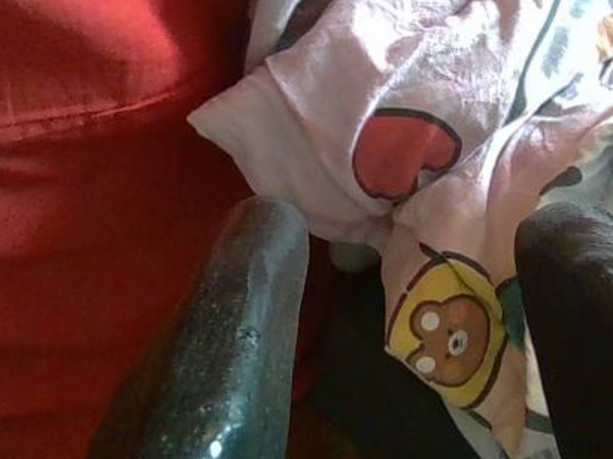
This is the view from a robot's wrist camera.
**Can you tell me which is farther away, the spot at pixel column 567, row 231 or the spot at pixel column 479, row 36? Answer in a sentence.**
The spot at pixel column 479, row 36 is the more distant one.

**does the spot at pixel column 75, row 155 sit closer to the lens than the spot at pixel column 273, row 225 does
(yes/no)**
No.

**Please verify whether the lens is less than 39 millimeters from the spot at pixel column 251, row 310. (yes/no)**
No.

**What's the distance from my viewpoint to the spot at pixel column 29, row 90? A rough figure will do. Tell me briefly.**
Maybe 254 millimeters.

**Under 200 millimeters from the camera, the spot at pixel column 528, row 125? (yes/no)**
No.

